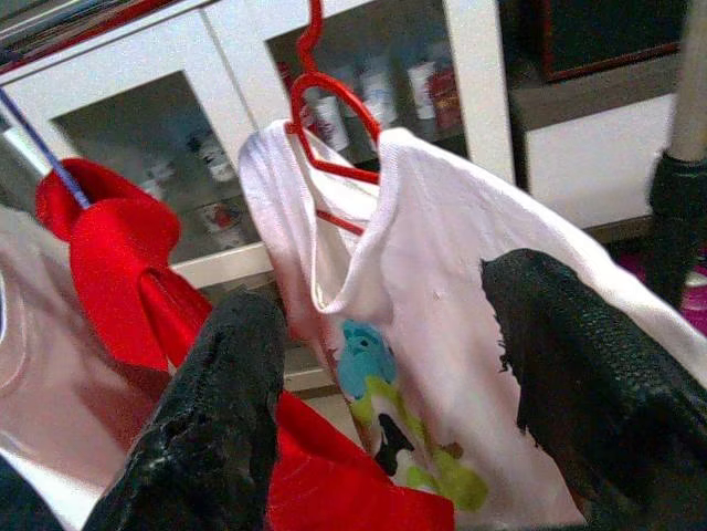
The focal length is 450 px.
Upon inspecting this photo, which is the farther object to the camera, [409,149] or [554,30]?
[554,30]

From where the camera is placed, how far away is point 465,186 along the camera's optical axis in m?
0.181

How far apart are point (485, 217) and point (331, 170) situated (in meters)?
0.119

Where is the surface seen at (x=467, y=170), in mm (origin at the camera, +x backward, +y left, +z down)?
(-176, -45, -36)

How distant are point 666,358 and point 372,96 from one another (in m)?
0.763

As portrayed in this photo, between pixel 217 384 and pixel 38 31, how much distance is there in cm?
18.2

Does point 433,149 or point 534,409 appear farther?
point 433,149

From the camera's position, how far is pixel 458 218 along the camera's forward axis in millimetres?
195

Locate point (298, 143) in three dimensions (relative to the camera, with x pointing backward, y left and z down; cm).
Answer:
(-27.7, 3.4, -7.3)

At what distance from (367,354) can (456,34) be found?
44.9cm

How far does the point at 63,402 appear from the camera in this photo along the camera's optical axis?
0.266 meters

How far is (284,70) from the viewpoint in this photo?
0.616 meters

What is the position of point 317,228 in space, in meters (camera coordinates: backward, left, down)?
(-0.298, 0.024, -0.022)

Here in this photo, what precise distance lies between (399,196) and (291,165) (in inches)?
3.59

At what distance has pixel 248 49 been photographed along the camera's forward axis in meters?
0.582

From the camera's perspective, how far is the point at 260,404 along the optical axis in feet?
0.245

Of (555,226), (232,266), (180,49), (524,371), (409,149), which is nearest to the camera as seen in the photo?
(524,371)

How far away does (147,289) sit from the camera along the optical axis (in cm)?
20.7

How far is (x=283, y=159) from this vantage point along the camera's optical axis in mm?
279

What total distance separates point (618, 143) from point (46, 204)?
66.9 cm

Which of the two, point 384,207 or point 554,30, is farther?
point 554,30

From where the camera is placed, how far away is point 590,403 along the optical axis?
66 mm

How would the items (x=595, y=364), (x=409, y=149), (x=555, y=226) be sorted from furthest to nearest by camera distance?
(x=409, y=149) → (x=555, y=226) → (x=595, y=364)
